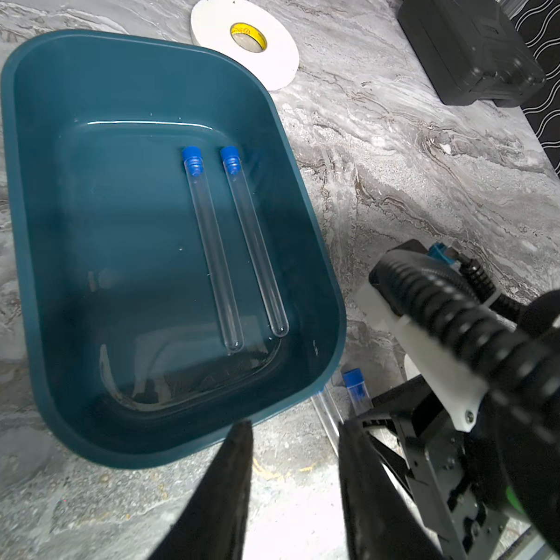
Quick check: is the blue cap at column 353, row 378 left or right of the hand in the frame? Answer: Right.
Direction in the image for moving the test tube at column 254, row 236 to the blue cap at column 353, row 378? Answer up or down. Answer: Down.
Going by the image alone, is the blue cap at column 353, row 378 on the right or the left of the test tube? Answer: Right.
